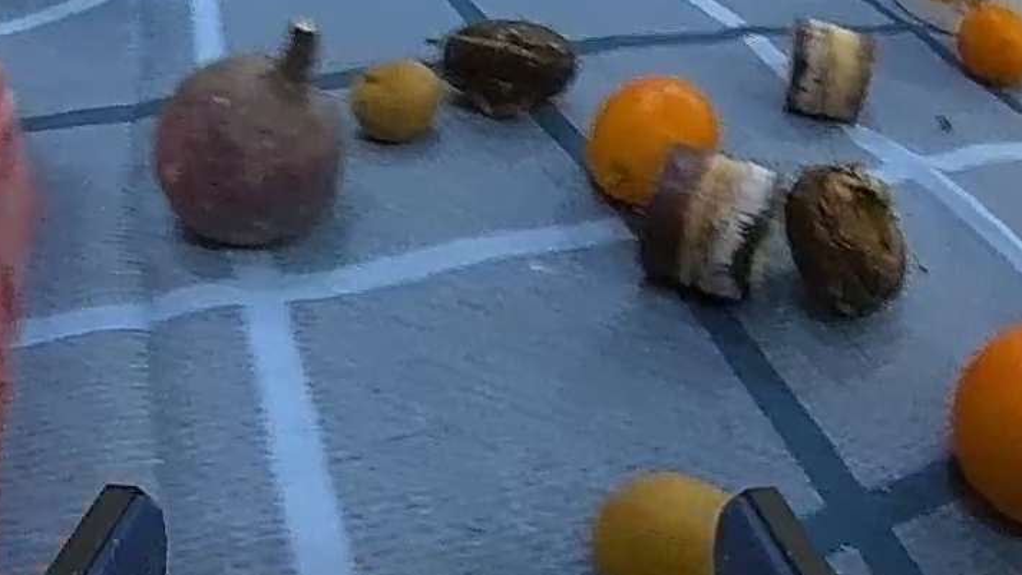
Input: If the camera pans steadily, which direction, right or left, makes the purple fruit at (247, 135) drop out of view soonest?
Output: right
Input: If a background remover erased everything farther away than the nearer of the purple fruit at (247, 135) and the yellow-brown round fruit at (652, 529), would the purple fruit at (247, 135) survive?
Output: no
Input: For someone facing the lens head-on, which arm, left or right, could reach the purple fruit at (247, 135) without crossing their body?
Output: right
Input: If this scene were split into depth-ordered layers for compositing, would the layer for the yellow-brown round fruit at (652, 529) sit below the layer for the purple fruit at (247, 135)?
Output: no
